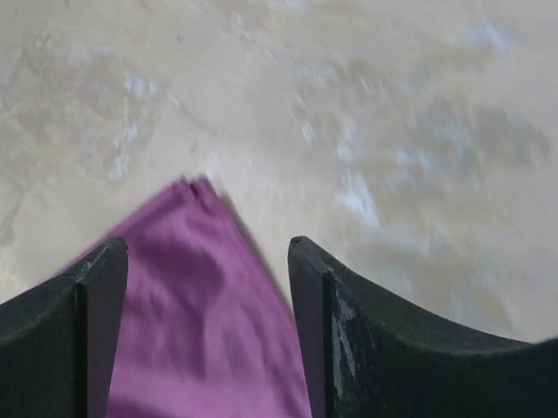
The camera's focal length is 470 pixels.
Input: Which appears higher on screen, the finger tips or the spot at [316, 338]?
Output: the finger tips
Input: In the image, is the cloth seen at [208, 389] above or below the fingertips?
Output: below
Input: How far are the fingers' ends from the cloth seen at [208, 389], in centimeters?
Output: approximately 16.9cm
